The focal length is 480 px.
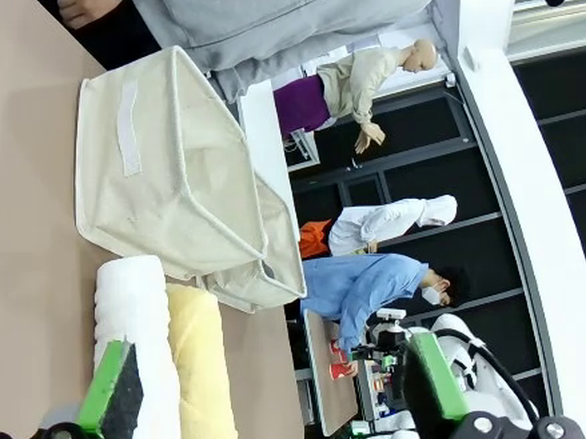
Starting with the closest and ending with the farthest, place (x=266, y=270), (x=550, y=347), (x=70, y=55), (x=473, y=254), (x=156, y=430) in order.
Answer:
(x=156, y=430), (x=70, y=55), (x=266, y=270), (x=550, y=347), (x=473, y=254)

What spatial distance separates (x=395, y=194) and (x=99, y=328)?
146.66 inches

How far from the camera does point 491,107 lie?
3822mm

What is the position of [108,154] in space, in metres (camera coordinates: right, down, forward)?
(-0.204, -0.073, 0.509)

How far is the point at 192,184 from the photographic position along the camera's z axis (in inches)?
30.85

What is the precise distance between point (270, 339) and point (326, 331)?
142.4cm

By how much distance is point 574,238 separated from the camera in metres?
3.399

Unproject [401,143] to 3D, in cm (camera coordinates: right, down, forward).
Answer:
(93.8, -65.4, 408.5)

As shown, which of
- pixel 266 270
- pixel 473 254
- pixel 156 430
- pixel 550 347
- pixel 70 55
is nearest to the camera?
pixel 156 430

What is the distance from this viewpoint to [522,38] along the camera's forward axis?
3799 mm

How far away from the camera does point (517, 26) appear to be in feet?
11.991

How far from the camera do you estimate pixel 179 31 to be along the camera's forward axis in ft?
2.598

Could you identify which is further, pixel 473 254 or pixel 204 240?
pixel 473 254

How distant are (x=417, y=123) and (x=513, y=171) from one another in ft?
3.085

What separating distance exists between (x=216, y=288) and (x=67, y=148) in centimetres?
37.5

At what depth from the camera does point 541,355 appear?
346.3cm

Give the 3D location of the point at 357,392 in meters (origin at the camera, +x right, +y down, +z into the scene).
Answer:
(0.419, 1.112, 2.961)

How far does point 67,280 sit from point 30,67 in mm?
238

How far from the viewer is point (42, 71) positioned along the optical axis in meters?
0.478

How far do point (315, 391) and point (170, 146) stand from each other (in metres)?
1.799

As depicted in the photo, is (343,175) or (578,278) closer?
(578,278)

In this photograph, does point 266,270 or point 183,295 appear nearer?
point 183,295

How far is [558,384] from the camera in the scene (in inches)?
124.94
